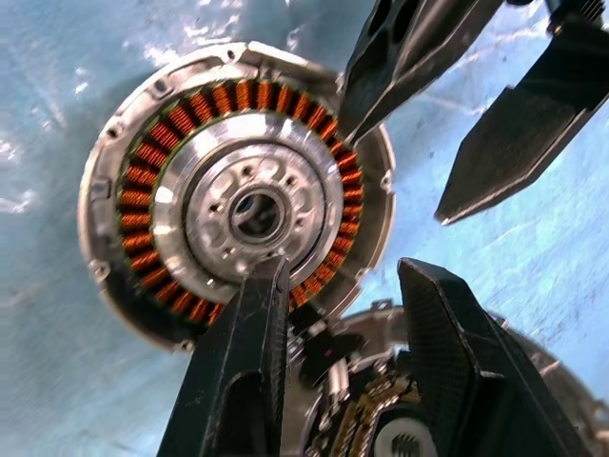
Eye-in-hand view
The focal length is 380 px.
From where the picture was taken, the spot at (86,62) is about 10.3cm away.
The spot at (300,53) sits 13.2cm from the camera.
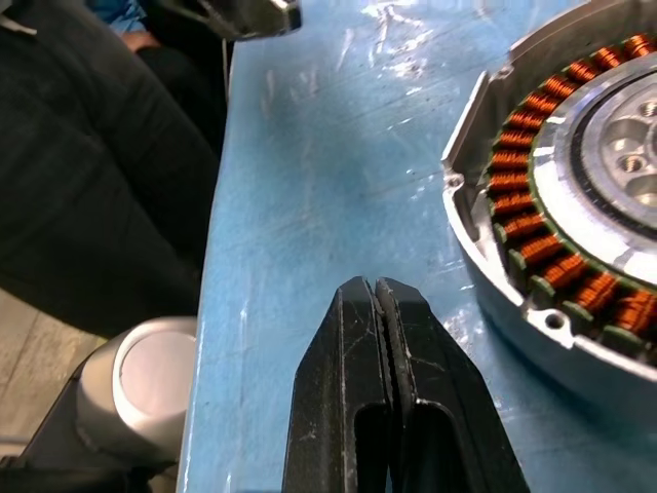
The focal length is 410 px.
From where the picture was taken, the spot at (555,43) is about 11.9cm away.
The spot at (396,161) sits 15.7cm from the camera.
